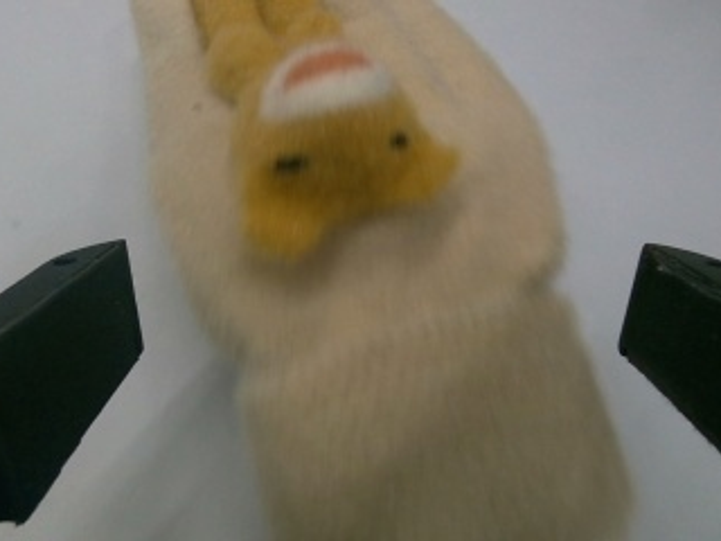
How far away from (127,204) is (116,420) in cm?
6.3

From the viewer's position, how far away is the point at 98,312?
0.07 m

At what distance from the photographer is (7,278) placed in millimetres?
135

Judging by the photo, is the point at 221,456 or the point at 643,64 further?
the point at 643,64

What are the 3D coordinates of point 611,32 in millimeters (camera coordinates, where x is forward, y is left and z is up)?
(179, -91, 87)

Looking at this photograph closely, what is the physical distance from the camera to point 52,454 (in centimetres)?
6.1

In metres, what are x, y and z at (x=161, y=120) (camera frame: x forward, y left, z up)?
(0.148, 0.061, 0.046)

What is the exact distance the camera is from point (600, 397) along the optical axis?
0.406ft

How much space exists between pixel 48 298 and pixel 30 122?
125mm

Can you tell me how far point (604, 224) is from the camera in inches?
5.97

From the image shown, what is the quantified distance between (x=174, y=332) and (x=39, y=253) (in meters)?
0.05

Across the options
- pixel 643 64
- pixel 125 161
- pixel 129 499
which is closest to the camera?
pixel 129 499

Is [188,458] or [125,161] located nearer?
[188,458]

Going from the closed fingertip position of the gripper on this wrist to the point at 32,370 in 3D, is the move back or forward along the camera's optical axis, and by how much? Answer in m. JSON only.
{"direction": "back", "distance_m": 0.055}

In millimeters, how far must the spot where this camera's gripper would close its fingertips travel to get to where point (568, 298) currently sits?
60

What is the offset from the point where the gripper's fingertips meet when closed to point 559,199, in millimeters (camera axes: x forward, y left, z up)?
(40, -54, 29)

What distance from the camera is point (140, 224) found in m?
0.14

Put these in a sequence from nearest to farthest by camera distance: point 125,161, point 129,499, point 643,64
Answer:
point 129,499, point 125,161, point 643,64

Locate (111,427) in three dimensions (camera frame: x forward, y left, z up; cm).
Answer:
(12.4, 6.4, -4.1)

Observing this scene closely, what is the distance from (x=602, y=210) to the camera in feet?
0.50

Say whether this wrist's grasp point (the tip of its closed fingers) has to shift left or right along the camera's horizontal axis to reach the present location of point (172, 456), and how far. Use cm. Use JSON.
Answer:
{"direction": "left", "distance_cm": 5.5}

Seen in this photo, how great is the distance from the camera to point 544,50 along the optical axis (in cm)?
17.4

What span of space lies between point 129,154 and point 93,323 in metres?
0.10

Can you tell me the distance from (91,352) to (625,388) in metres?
0.13

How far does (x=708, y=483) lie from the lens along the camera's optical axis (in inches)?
5.07

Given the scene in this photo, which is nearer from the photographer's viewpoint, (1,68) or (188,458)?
(188,458)

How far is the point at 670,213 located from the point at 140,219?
0.536 ft
